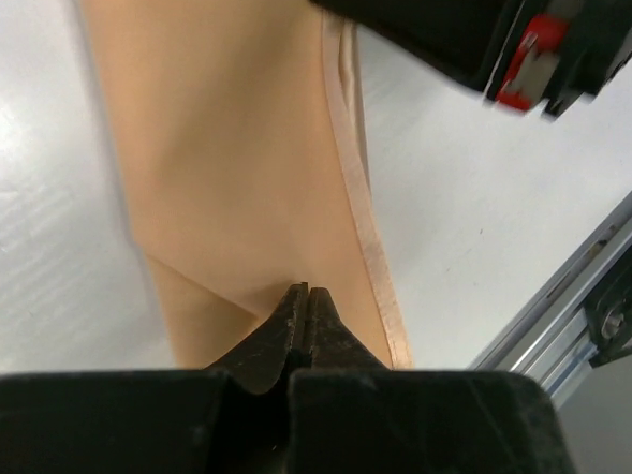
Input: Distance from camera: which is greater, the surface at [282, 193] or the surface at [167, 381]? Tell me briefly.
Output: It would be the surface at [282, 193].
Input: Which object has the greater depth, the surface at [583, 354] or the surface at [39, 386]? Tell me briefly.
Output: The surface at [583, 354].
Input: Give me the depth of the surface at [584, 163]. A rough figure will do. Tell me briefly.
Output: The camera is 268mm from the surface at [584, 163].
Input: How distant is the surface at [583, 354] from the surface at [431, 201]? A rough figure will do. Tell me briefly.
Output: About 238mm, straight-line.
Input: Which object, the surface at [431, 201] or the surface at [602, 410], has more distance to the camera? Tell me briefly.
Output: The surface at [602, 410] sits farther back.
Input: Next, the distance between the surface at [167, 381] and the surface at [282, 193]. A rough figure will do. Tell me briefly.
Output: Roughly 118mm.
